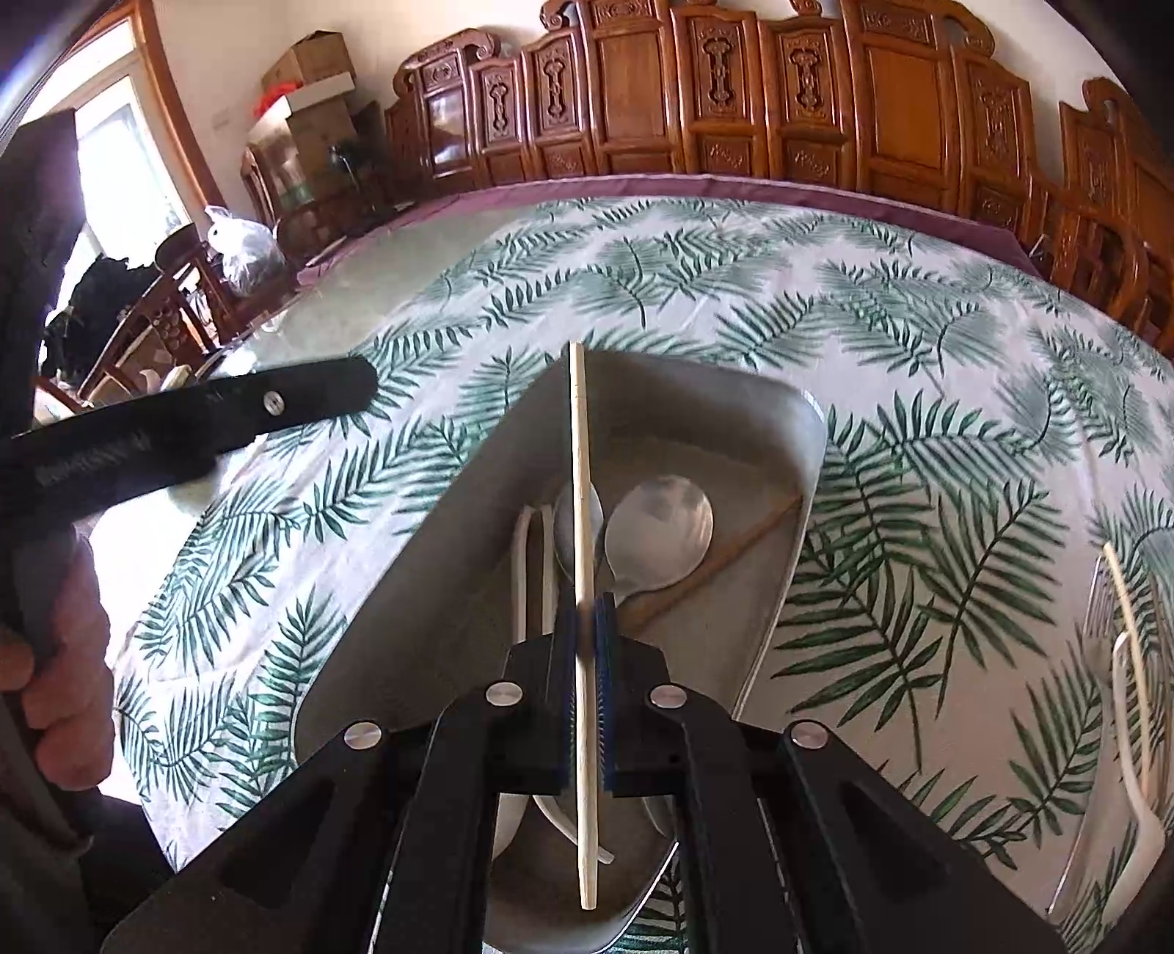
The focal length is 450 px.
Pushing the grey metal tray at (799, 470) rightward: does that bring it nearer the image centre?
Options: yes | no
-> no
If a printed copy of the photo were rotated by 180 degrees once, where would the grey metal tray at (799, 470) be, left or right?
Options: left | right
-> left
